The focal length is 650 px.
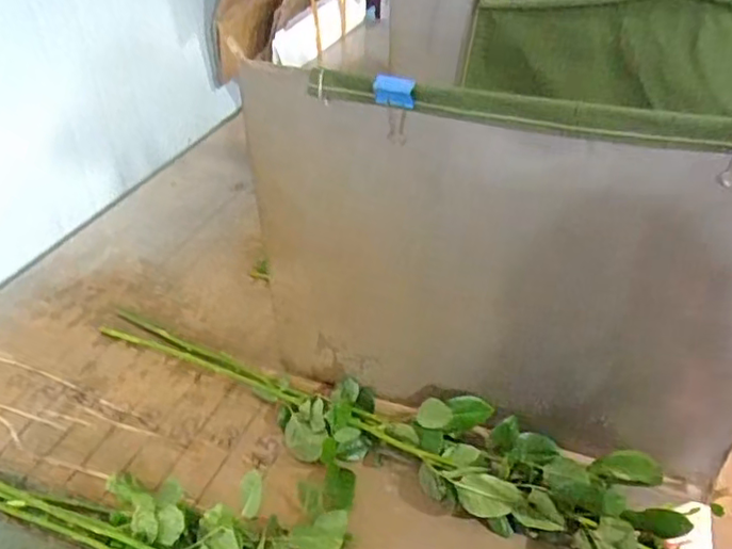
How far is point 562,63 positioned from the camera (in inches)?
36.24

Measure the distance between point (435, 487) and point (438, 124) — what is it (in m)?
0.373

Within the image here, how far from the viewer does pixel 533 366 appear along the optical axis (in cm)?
69.2

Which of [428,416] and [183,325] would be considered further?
[183,325]

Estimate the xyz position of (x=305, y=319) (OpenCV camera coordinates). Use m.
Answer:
(-0.070, 0.053, 0.755)

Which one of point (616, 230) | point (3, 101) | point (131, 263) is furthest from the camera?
point (3, 101)

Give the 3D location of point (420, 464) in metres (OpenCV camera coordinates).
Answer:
(0.059, 0.206, 0.701)

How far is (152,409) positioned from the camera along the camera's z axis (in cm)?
77.7

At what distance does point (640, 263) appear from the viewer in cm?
57.9

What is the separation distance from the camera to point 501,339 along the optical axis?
68.8 cm

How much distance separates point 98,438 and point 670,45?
0.812 meters

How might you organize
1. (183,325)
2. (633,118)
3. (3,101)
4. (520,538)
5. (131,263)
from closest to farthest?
(633,118) < (520,538) < (183,325) < (131,263) < (3,101)

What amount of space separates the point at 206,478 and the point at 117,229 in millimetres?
568

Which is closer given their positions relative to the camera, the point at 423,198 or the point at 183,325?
the point at 423,198

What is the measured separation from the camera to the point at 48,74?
1.188 m

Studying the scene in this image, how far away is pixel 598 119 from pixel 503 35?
0.443 metres

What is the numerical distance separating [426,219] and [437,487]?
0.281m

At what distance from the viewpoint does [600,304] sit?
62.4 cm

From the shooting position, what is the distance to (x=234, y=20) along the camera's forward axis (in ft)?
5.405

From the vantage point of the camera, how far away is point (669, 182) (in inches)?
20.17

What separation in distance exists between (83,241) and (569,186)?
825mm

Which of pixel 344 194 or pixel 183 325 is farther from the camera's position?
pixel 183 325

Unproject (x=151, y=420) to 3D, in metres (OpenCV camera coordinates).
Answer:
(-0.253, 0.173, 0.761)
